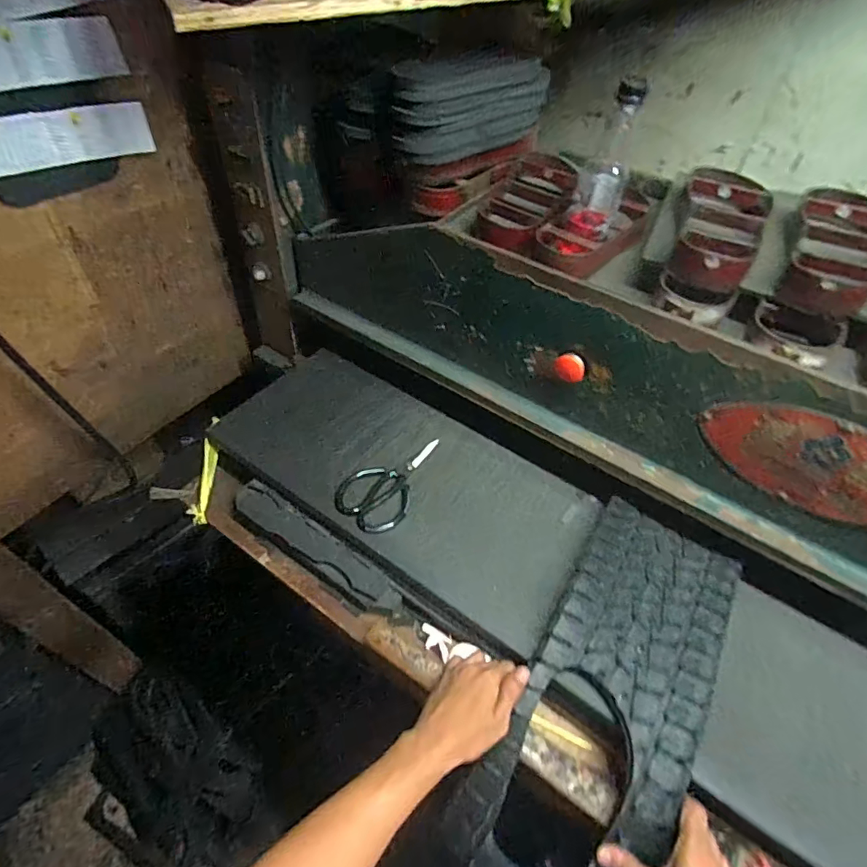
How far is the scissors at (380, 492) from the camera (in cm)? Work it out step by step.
Edge pixels: (335, 490), (437, 447)
Physical size across the line of sight ≈ 16.9 cm
Size in pixels = √((437 − 335)² + (490 − 447)²) = 111 px
Focal length ≈ 490 px
Distance from the camera = focal length × physical size / size in pixels = 490 × 16.9 / 111 = 74.6 cm
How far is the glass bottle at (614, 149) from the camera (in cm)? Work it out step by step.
Edge pixels: (639, 76), (583, 238)
Physical size across the line of sight ≈ 20.4 cm
Size in pixels = √((639 − 583)² + (238 − 76)²) = 171 px
Distance from the camera = focal length × physical size / size in pixels = 490 × 20.4 / 171 = 58.5 cm
